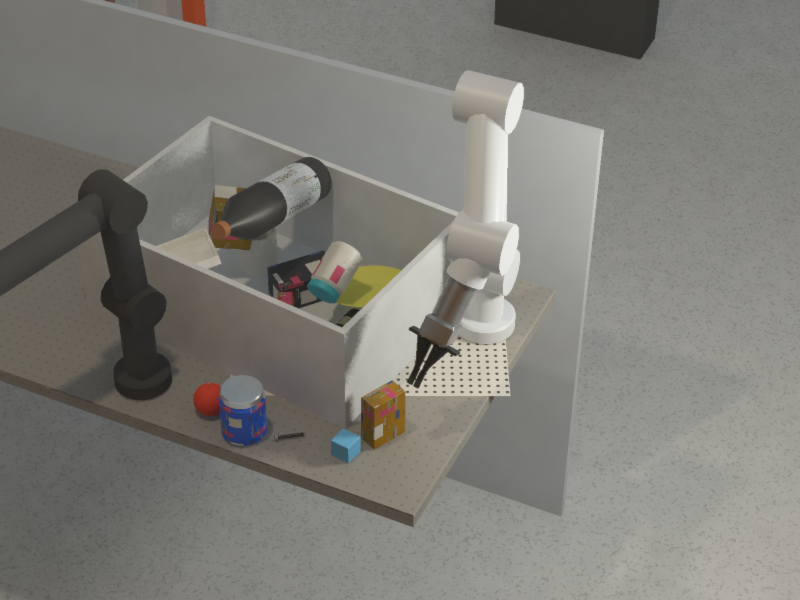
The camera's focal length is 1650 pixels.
Estimate how far from the lens the box at [383, 414] is. Report lengths in metres. No need to be exact. Format: JSON
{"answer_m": 2.8}

As seen in the photo, which lies farther from the camera: point [328, 244] or the block at [345, 445]? Format: JSON
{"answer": "point [328, 244]"}

Work out how far the jar at [242, 410] is from the camera's viewpoint. Report lengths in metres. No need to be exact. Format: JSON
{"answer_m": 2.8}

Report the depth value at point [204, 311]. Report lengths in metres. No need to be exact. Format: JSON
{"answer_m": 3.0}

Out of point [248, 445] and point [228, 471], which one is the farther away? Format: JSON
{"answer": "point [228, 471]"}

please estimate depth for point [369, 347]
Report lengths in metres. No need to be exact. Format: JSON
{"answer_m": 2.9}

